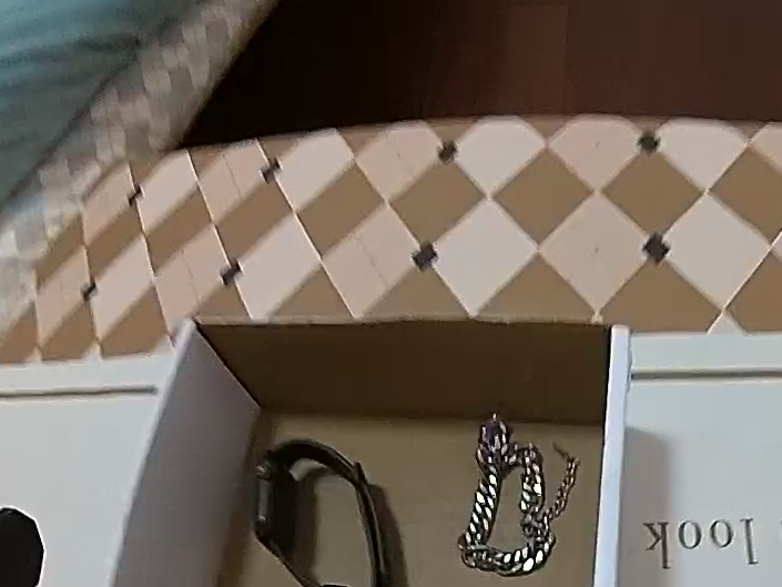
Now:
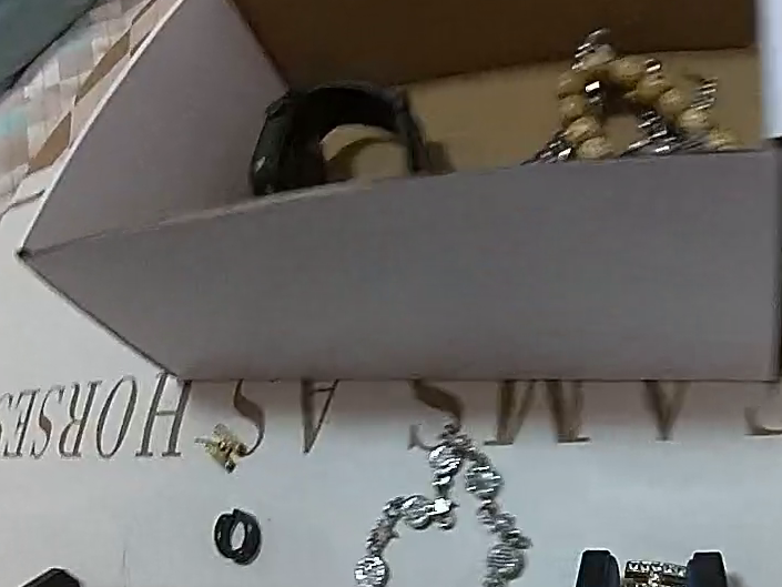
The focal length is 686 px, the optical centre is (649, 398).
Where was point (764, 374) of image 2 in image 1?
out of view
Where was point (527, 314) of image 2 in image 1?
out of view
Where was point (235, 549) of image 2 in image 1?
out of view
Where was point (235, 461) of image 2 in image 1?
out of view
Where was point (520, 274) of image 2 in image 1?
out of view
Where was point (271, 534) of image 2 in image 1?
out of view
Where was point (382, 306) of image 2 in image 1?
out of view
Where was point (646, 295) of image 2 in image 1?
out of view
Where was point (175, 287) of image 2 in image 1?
out of view
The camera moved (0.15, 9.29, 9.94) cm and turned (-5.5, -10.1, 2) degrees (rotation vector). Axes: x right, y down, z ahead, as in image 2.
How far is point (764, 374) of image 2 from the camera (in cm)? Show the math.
In image 1: out of view, so can't triangulate
Depth ≈ 14.4 cm
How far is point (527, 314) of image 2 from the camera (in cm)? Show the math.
In image 1: out of view, so can't triangulate
Depth ≈ 12.8 cm
